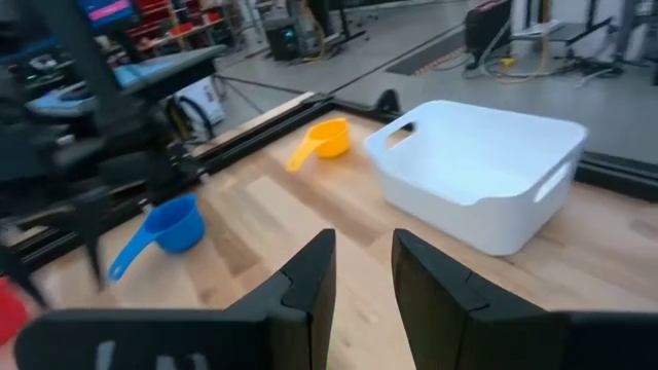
If a marble started at the blue handle and rolled straight toward the left edge of the photo, would it cross the photo's centre line? Answer: No.
After spinning the image a full circle, would the light blue cup lie right or left of centre? Answer: Left.
To tow the light blue cup closer to the centre of the photo, which side of it should the rope be tied to, left or right? Answer: Right.
